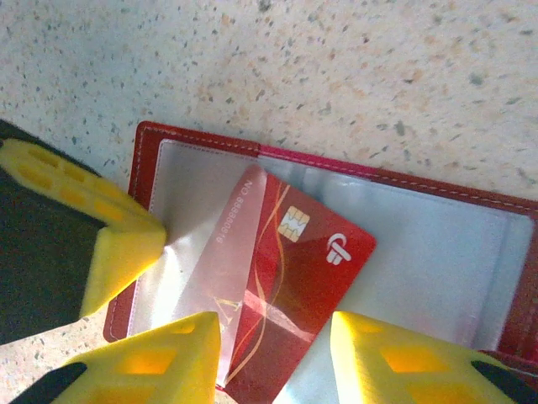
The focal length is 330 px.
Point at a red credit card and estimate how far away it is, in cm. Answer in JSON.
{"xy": [311, 252], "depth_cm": 11.8}
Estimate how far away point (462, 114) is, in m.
0.106
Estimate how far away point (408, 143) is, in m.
0.112
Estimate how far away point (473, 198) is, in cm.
10.4
